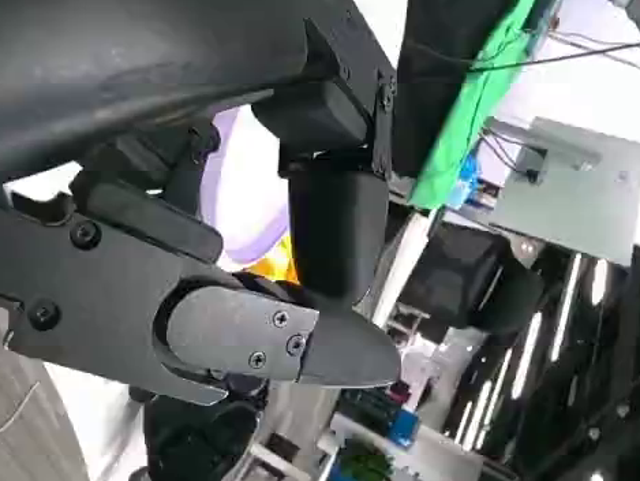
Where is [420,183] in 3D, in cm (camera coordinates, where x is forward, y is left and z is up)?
(112.0, -21.0, 11.9)

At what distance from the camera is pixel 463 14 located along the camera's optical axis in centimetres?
84.6

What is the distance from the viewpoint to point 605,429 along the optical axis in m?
4.13

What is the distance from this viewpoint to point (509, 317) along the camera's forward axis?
230.6 cm

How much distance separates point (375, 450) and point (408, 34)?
18.369ft

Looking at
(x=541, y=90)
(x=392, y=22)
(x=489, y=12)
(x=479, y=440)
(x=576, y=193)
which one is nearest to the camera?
(x=392, y=22)

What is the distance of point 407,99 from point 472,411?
5.23 m

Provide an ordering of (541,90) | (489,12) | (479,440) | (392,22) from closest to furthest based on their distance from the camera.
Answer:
1. (392,22)
2. (489,12)
3. (541,90)
4. (479,440)

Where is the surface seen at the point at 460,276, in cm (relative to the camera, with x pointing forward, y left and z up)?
(235.1, -60.9, -15.6)

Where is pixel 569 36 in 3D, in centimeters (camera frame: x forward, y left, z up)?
(184.6, -87.4, 71.8)

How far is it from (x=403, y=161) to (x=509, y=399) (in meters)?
5.05

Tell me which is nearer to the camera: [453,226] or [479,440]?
[453,226]

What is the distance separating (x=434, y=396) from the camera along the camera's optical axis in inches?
228.70

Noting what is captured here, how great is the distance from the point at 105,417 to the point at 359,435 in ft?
19.41

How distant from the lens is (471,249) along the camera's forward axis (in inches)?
91.30

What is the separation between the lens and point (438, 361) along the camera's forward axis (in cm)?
586.9

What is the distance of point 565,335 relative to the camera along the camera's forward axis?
519.9cm

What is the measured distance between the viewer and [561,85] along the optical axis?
6.566 ft

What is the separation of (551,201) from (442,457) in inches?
188.00

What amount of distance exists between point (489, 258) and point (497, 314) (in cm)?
24.6

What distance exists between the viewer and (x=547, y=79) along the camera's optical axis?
2015mm

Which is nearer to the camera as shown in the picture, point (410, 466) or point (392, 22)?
point (392, 22)
